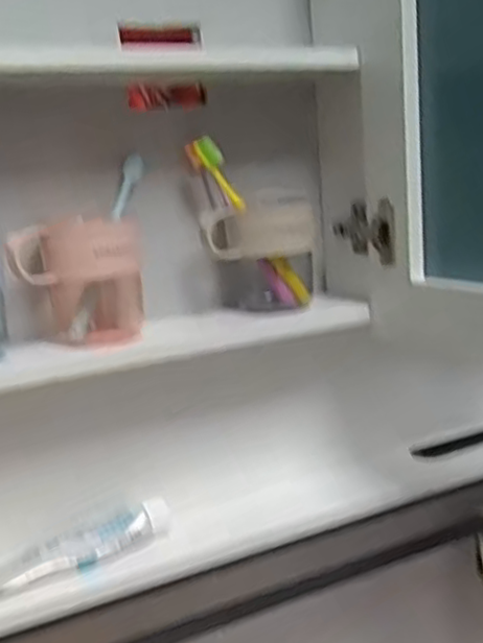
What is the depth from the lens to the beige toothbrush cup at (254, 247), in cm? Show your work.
Edges: (265, 191), (265, 312)
True size across the line of sight ~ 12.1 cm
Size in the image = 312 - 191 = 121 px
Focal length ~ 710 px
Depth = focal length * true size / size in the image = 710 * 12.1 / 121 = 71.0 cm
